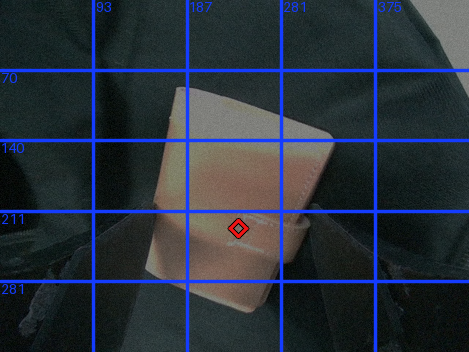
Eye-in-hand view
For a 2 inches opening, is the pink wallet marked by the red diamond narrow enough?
Nope.
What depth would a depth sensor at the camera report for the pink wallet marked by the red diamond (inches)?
5.6 inches.
